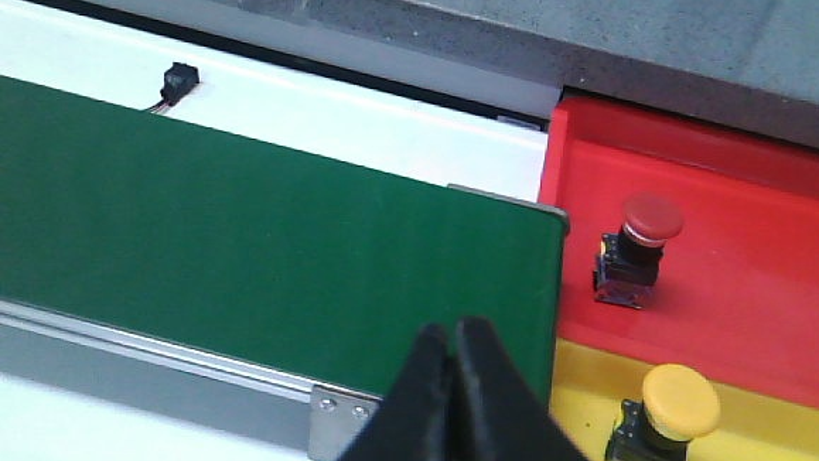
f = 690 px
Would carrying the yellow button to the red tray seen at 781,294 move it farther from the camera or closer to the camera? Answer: Farther
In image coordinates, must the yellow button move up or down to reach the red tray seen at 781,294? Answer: Up
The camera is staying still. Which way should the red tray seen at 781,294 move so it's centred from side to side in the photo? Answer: Left
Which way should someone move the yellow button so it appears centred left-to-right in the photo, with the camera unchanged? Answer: Left
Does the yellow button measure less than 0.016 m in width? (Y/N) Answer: N
